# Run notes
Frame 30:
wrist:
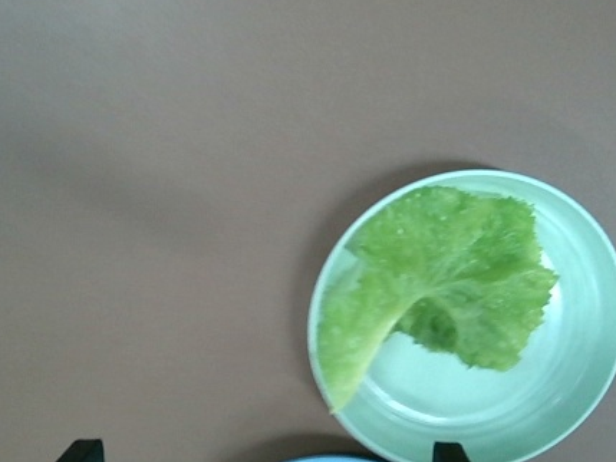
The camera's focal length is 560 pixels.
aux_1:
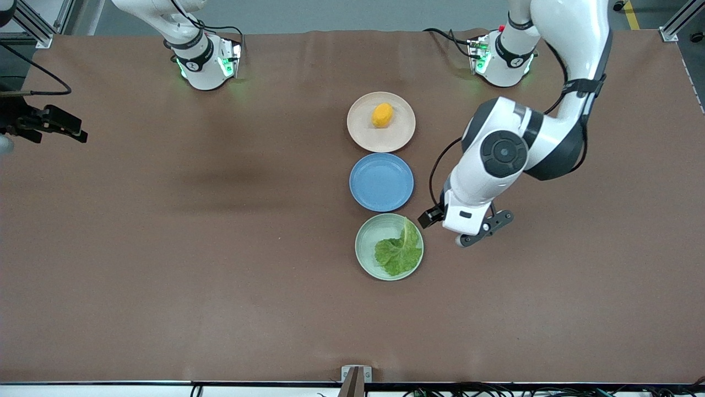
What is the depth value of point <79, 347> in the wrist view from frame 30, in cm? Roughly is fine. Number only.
37
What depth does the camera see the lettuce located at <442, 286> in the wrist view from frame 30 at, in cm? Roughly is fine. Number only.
33
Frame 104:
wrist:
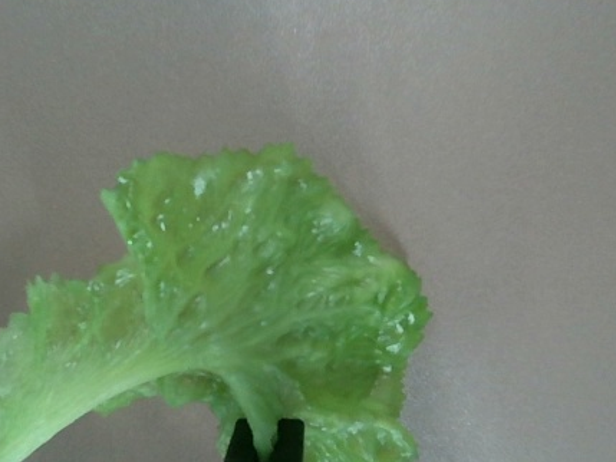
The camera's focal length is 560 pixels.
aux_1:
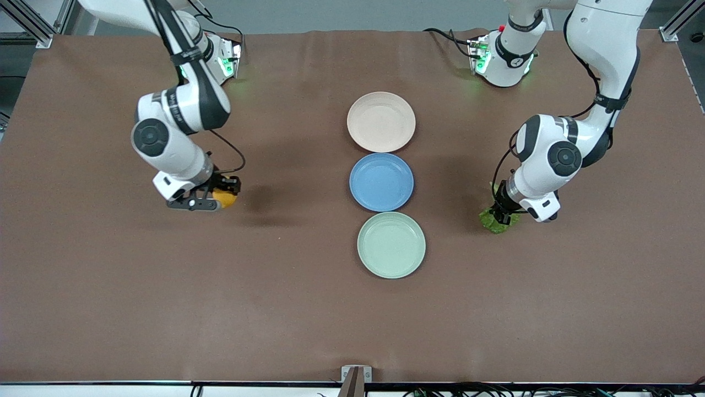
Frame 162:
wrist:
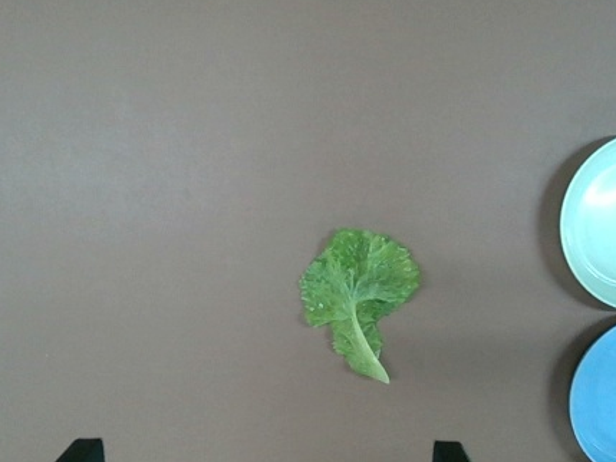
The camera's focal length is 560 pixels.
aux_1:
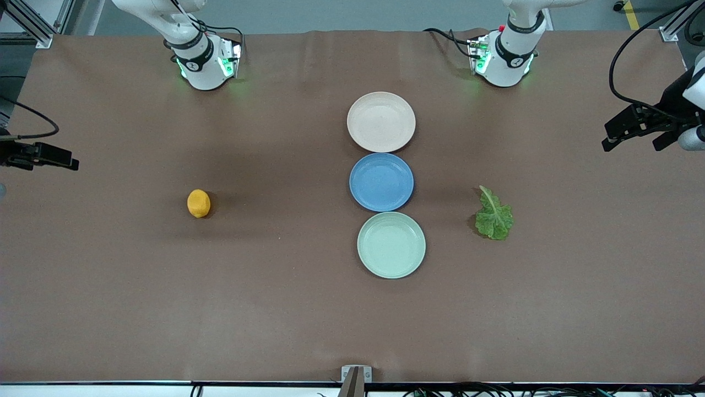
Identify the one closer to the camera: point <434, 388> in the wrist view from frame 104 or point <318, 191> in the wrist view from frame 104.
point <318, 191> in the wrist view from frame 104
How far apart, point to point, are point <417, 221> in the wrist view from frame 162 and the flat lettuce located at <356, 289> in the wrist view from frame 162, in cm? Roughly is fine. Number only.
10
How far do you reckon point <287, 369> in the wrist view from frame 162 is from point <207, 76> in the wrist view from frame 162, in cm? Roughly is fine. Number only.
34
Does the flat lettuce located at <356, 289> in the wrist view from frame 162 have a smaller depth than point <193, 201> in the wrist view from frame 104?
no
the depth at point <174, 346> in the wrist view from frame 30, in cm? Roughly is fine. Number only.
37
